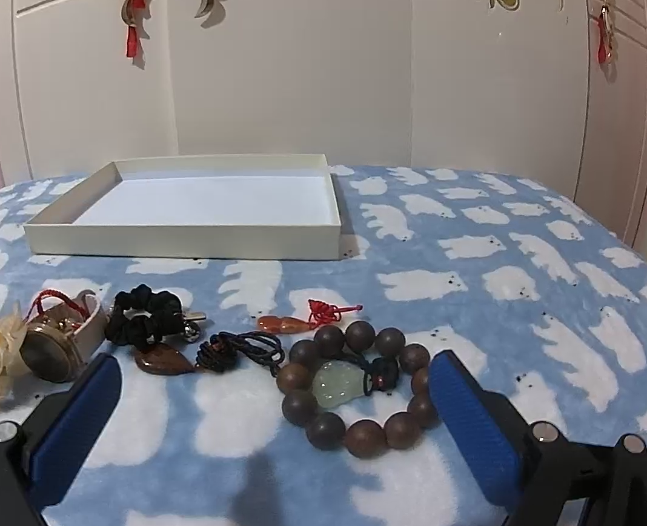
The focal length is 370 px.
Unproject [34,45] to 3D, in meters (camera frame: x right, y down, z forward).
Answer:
(-0.493, -0.381, 0.418)

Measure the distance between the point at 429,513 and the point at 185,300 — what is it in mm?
220

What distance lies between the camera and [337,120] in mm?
576

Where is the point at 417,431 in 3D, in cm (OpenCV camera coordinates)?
(4.8, 8.3, 16.7)

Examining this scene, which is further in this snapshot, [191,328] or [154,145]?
[154,145]

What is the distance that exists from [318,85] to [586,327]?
49.8 cm

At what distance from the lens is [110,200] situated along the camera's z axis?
436mm

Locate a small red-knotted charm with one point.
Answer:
[315, 320]

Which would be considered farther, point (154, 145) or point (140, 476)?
point (154, 145)

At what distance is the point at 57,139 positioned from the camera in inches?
20.16

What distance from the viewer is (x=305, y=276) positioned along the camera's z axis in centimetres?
30.7

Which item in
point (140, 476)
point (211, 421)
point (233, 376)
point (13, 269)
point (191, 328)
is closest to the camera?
point (140, 476)

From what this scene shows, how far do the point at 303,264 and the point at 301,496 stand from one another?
0.208 m

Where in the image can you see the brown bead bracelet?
[357, 392]

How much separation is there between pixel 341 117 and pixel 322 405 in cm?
49.6

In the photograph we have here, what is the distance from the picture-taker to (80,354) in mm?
184

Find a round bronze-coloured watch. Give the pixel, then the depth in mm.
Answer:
(54, 356), 174 mm

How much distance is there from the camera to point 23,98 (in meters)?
0.460

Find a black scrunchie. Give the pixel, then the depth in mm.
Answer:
(142, 319), 212 mm

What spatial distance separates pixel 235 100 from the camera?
0.534 meters

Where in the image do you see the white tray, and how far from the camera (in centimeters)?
(188,234), 30.9 centimeters

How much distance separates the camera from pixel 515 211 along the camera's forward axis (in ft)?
1.453
